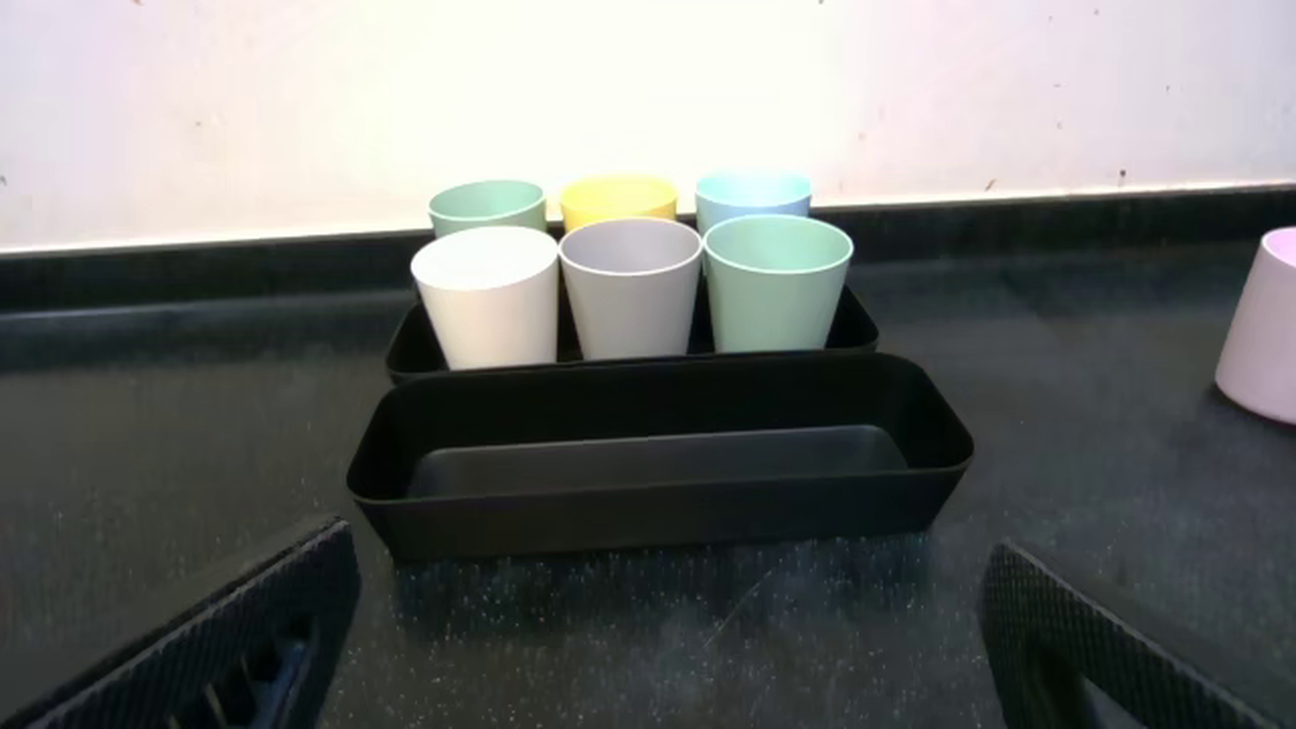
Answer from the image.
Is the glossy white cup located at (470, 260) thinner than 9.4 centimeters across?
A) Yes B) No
A
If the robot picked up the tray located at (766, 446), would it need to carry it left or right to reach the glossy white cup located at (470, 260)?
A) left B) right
A
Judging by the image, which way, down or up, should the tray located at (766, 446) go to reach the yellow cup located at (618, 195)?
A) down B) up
B
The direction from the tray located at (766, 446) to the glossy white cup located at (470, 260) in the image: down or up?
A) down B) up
B
